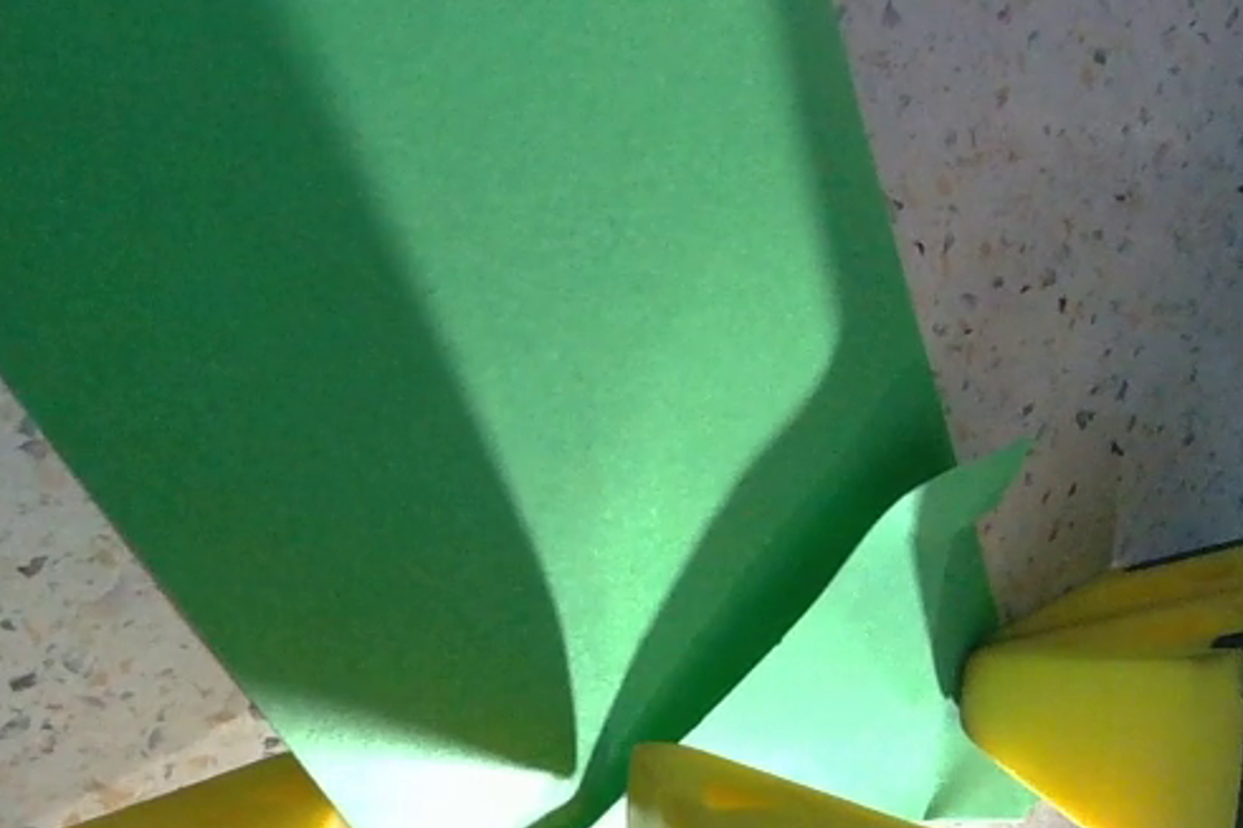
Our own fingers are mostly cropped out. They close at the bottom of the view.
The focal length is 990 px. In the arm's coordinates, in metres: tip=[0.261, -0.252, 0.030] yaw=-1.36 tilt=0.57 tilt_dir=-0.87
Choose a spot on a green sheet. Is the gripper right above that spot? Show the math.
Green sheet: pixel (396, 193)
Going straight down, the gripper lands at: (433, 725)
Gap right in the picture ≈ -0.003 m
Gap up in the picture ≈ 0.056 m
Picture right, in the arm's axes = (cos(yaw), sin(yaw)) = (cos(-1.36), sin(-1.36)) = (0.209, -0.978)
Picture up, in the arm's axes = (-sin(yaw), cos(yaw)) = (0.978, 0.209)
Move = gap right * picture right + gap up * picture up = -0.003 * (0.209, -0.978) + 0.056 * (0.978, 0.209) = (0.054, 0.015) m
Target = tip + move = (0.261, -0.252) + (0.054, 0.015) = (0.315, -0.237) m
Length of the move = sqrt(0.054^2 + 0.015^2) = 0.056 m
Lined up (within 0.02 m)? 0.056 >= 0.02, so no
